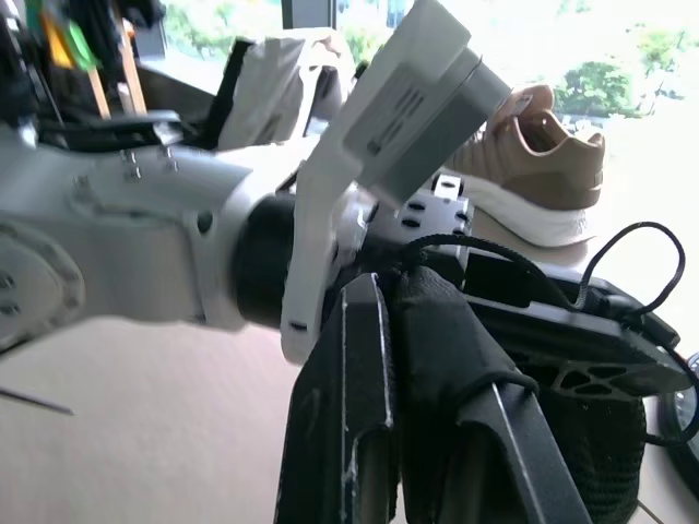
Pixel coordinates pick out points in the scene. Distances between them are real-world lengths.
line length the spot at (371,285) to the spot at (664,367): 0.09 m.
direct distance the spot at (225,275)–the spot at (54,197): 0.06 m.
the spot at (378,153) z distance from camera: 0.11 m.
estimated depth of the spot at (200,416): 0.26 m.
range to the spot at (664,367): 0.11 m.
